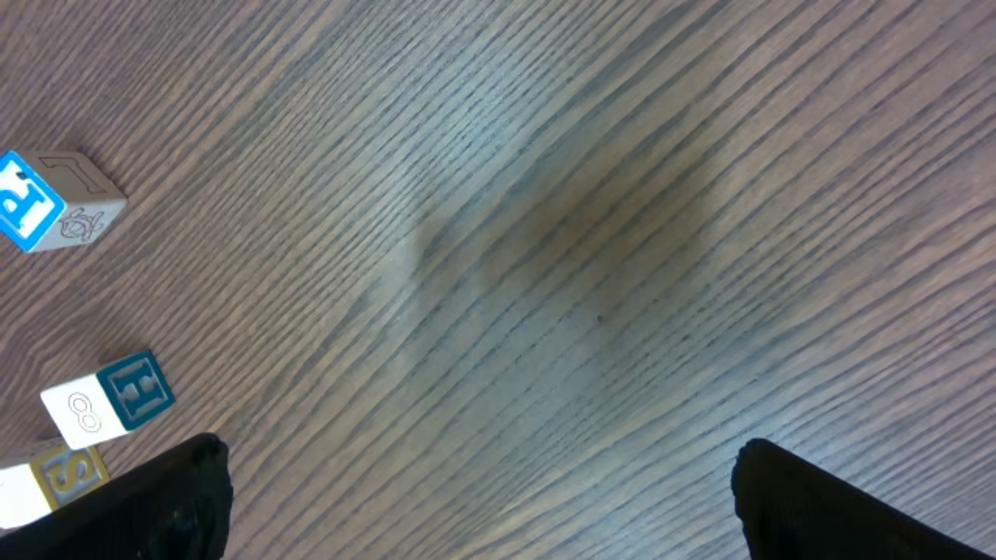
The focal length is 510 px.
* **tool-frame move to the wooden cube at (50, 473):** 21.2 cm left, 11.3 cm down, 10.5 cm forward
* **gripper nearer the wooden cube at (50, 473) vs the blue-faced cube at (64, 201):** blue-faced cube
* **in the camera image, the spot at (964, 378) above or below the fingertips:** above
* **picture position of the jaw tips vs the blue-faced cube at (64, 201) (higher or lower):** lower
